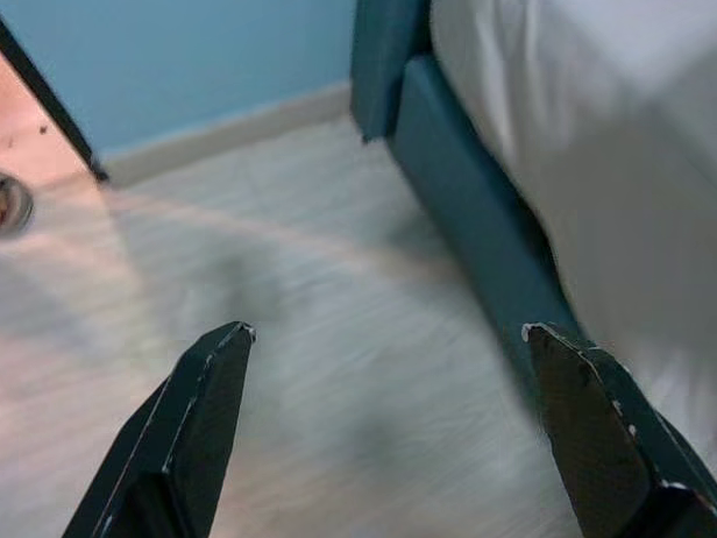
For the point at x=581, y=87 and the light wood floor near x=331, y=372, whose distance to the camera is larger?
The light wood floor near x=331, y=372
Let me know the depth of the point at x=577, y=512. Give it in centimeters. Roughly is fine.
9 centimeters
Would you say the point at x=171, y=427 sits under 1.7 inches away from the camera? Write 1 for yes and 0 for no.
0
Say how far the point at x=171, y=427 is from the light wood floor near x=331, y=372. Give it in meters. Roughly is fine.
0.70 meters
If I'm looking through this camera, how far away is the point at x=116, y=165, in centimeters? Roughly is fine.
78 centimeters
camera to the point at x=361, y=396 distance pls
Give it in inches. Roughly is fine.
30 inches
